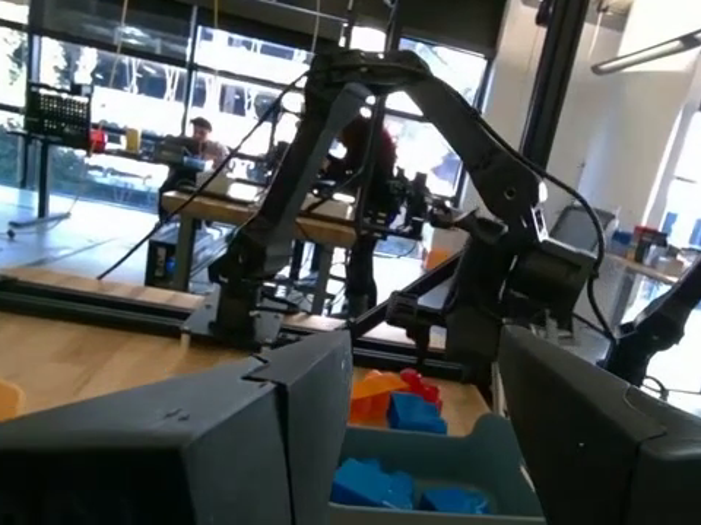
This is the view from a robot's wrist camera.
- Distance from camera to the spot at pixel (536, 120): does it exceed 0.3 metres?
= Yes
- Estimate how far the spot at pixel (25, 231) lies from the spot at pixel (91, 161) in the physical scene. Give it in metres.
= 0.76
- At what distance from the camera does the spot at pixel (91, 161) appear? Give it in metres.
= 4.03
